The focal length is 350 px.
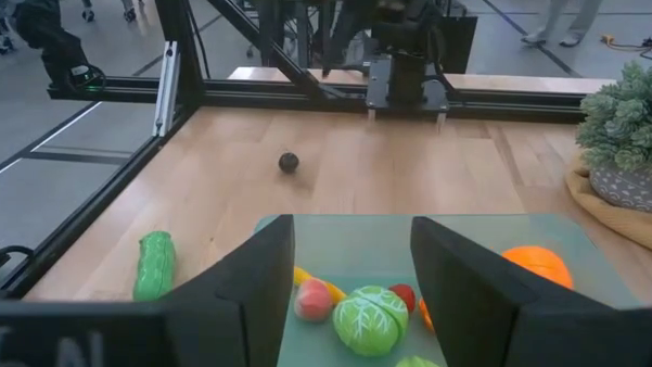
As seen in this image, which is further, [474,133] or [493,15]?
[493,15]

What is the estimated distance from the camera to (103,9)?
14.089ft

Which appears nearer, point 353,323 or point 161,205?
point 353,323

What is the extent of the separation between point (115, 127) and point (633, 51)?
13.718 feet

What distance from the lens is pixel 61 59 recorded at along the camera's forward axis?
0.58 metres

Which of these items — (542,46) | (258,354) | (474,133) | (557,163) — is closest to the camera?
(258,354)

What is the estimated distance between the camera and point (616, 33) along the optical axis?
11.163 feet

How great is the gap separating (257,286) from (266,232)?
2.7cm

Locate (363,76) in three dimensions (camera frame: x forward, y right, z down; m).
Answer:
(0.653, 0.070, -0.199)

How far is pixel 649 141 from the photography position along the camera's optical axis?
31.1 cm

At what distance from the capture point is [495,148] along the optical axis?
487mm

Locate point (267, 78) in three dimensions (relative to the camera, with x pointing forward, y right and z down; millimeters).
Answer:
(640, -108, -192)

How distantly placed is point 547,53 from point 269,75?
322.9 centimetres

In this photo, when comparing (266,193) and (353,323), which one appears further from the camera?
(266,193)

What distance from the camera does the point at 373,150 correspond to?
19.15 inches

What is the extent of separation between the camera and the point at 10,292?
300 millimetres

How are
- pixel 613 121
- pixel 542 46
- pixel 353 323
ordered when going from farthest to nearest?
pixel 542 46 > pixel 613 121 > pixel 353 323

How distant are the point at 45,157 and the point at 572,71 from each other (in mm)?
3666

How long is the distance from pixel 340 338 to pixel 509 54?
3.38 meters

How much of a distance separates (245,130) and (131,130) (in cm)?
206.8

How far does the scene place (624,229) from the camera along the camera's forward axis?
0.35m

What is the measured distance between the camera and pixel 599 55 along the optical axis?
2.94 metres

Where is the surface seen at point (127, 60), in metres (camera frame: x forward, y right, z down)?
(2.894, -1.674, -1.038)
